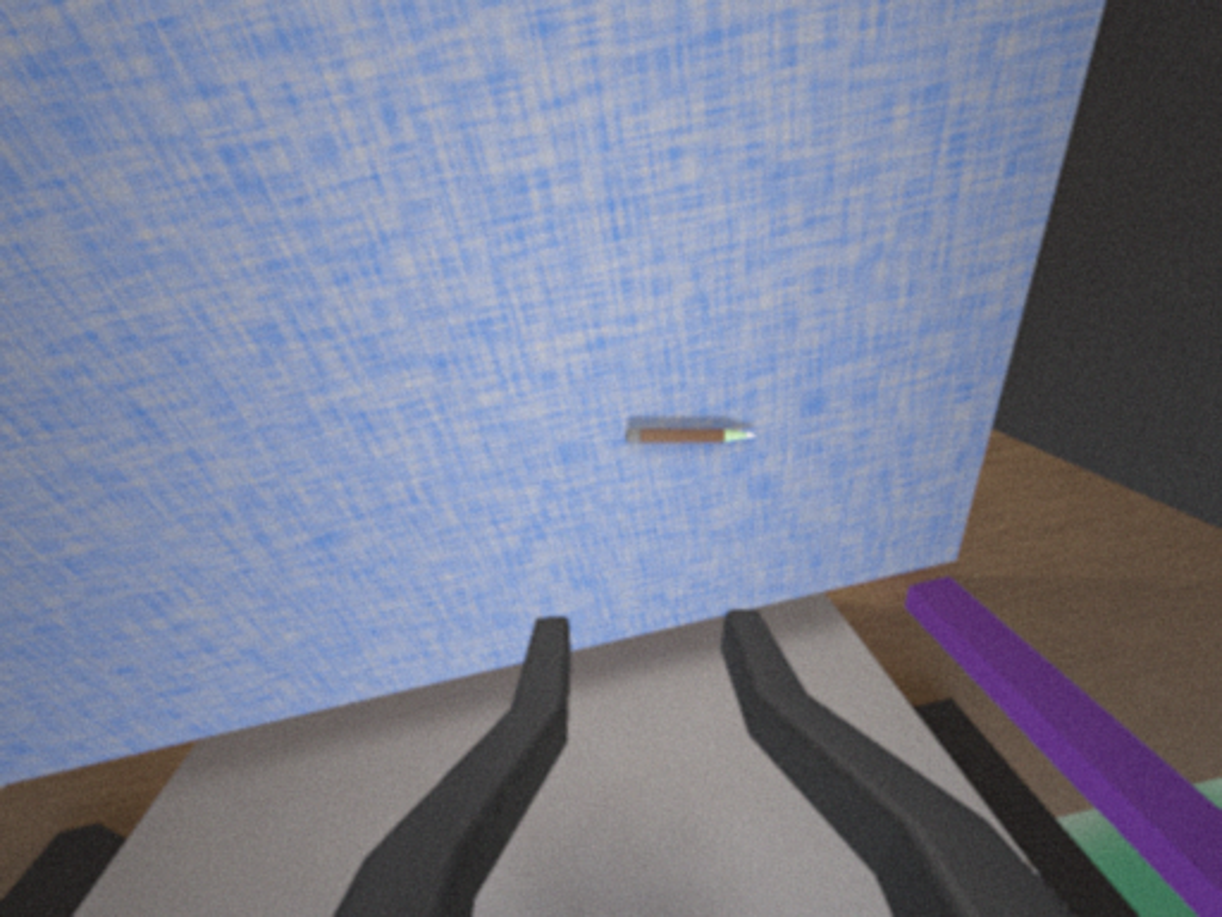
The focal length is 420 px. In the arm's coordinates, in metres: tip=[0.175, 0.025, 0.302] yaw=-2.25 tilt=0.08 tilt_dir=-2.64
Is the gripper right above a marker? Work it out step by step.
Marker: at (681, 435)
Spot straight below the gripper: (583, 361)
Offset right in the image: about 0.071 m
Offset up in the image: about -0.056 m
Image right, in the arm's axes = (cos(yaw), sin(yaw)) = (cos(-2.25), sin(-2.25)) = (-0.628, -0.778)
Image up, in the arm's axes = (-sin(yaw), cos(yaw)) = (0.778, -0.628)
Move = offset right * image right + offset up * image up = 0.071 * (-0.628, -0.778) + (-0.056) * (0.778, -0.628) = (-0.088, -0.020) m
Goal = tip + move = (0.175, 0.025) + (-0.088, -0.020) = (0.087, 0.005) m
Length of the move = sqrt((-0.088)^2 + (-0.020)^2) = 0.090 m
Lined up (within 0.02 m)? 0.090 >= 0.02, so no
